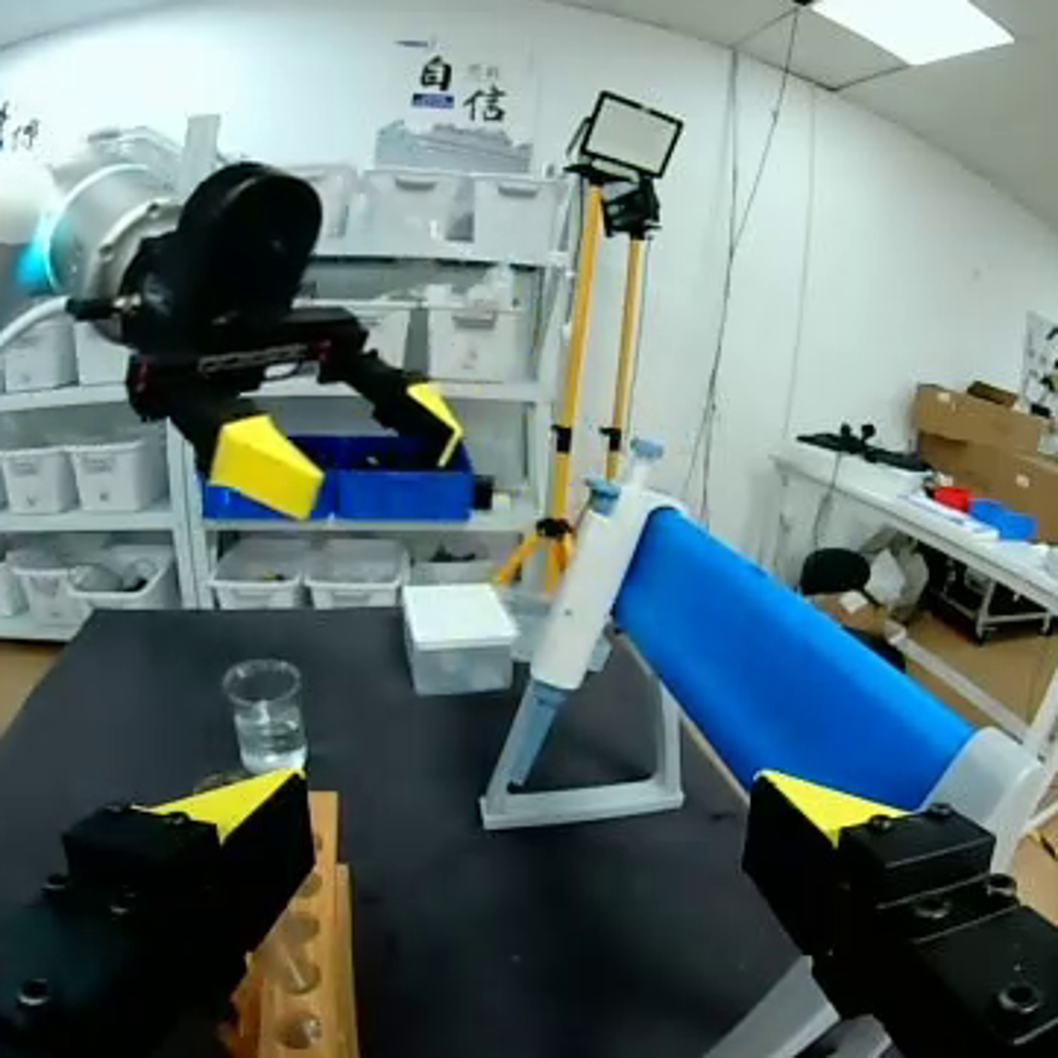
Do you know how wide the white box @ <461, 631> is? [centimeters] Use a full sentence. The width of the white box @ <461, 631> is 11.0 centimeters.
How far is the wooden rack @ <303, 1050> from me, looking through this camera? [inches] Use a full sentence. From the viewpoint of this photo, the wooden rack @ <303, 1050> is 7.3 inches away.
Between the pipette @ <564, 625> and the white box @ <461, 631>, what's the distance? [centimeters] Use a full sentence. As the crow flies, the pipette @ <564, 625> to the white box @ <461, 631> is 29.1 centimeters.
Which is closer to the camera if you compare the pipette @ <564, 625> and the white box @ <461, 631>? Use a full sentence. Depth-wise, of the pipette @ <564, 625> and the white box @ <461, 631>, the nearer is the pipette.
